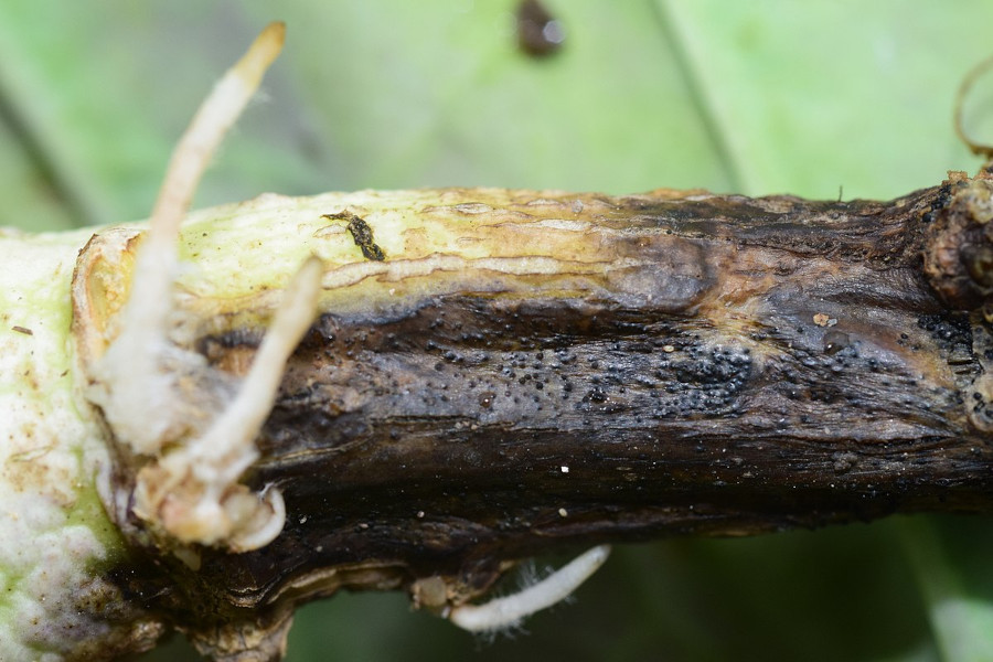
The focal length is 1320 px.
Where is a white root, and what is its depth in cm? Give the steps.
Pixel: (169, 372)
Edges: (191, 540), (266, 28)
Size in the image = sqrt((266 - 191)^2 + (540 - 28)^2) = 517 px
Physical size ≈ 1.3 cm
Depth = focal length * physical size / size in the image = 1320 * 1.3 / 517 = 3.3 cm
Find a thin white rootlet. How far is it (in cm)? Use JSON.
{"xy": [531, 596], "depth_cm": 4.0}
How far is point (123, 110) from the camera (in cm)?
5.2
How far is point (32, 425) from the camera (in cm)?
3.5
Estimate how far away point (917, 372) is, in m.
0.035
